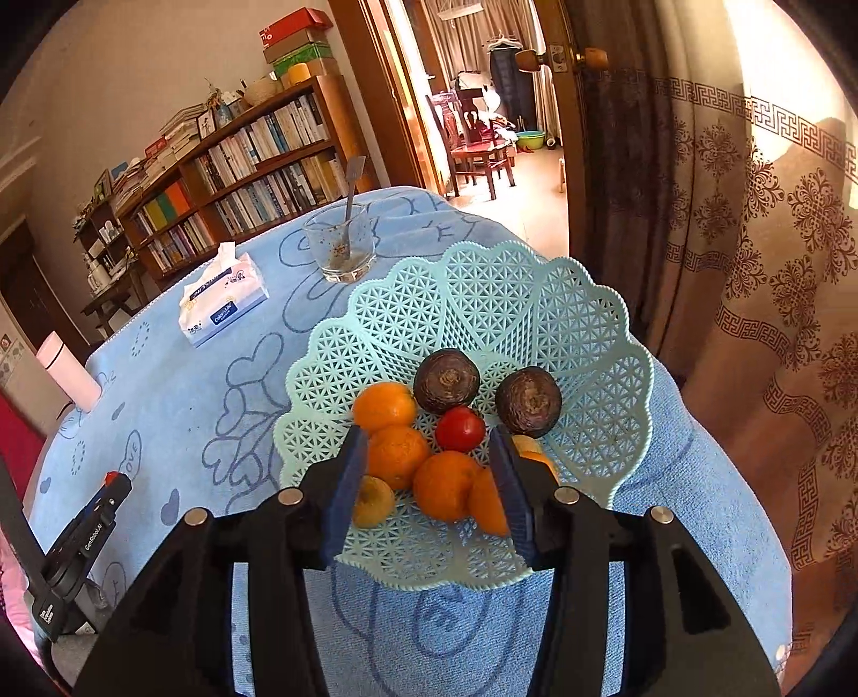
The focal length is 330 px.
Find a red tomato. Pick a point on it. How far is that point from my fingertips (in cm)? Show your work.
Where the fingertips would meet: at (427, 442), depth ≈ 12.9 cm
Red tomato: at (460, 429), depth ≈ 17.6 cm
Ahead = object depth − fingertip depth = 17.6 − 12.9 = 4.7 cm
Right of the fingertips ≈ 1.8 cm
Down from the fingertips ≈ 0.6 cm
Distance = √(ahead² + right² + down²) = √(4.7² + 1.8² + 0.6²) = 5.1 cm
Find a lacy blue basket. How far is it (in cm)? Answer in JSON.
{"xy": [513, 308], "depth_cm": 22.3}
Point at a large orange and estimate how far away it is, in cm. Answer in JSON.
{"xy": [442, 482], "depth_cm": 15.1}
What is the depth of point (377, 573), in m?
0.12
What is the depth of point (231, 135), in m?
1.00
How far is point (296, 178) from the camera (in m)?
1.15
